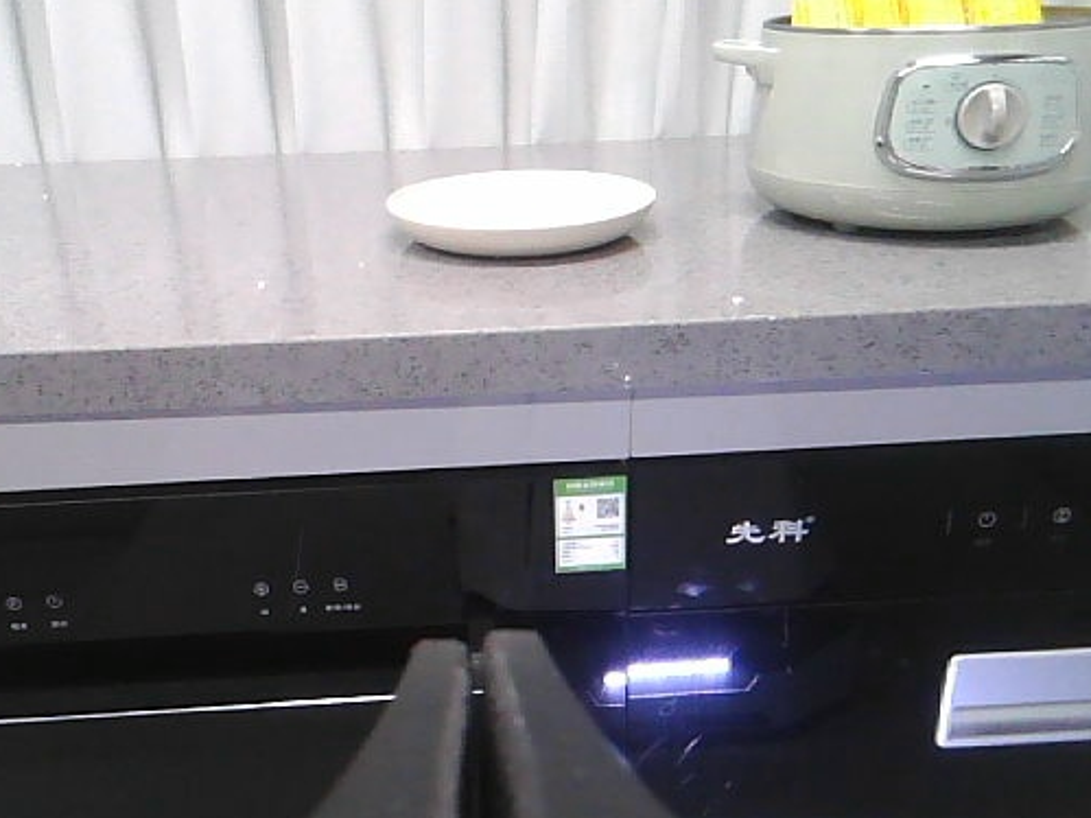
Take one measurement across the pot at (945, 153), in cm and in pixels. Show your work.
Real span ≈ 12.4 cm
Edge pixels: (940, 27), (948, 228)
Span in the image = √((948 - 940)² + (228 - 27)²) = 201 px
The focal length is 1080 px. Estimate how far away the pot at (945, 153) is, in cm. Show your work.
Depth = focal length · real span / span in the image = 1080 · 12.4 / 201 = 66.6 cm
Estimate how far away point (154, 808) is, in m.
0.728
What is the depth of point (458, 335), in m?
0.606
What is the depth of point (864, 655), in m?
0.715
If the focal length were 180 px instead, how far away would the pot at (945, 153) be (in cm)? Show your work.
Depth = focal length · real span / span in the image = 180 · 12.4 / 201 = 11.1 cm
